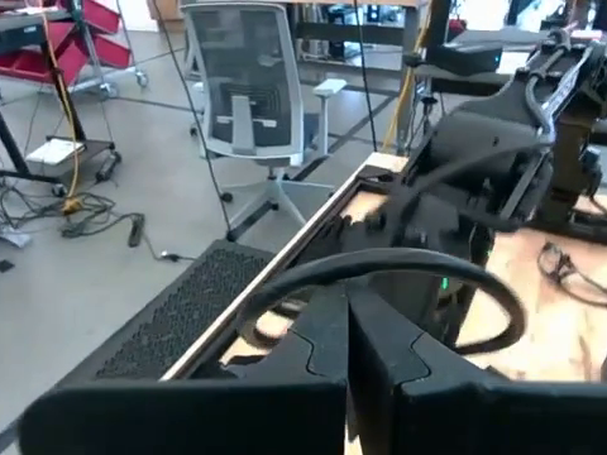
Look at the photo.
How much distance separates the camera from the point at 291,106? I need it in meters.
~1.719 meters.

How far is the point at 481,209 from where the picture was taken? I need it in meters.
~0.242 meters.

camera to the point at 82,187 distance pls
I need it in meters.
~2.711 meters.

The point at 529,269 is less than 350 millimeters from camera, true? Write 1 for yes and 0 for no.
0

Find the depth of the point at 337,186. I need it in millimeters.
~2528 millimeters.

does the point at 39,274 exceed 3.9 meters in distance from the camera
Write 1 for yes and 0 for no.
0

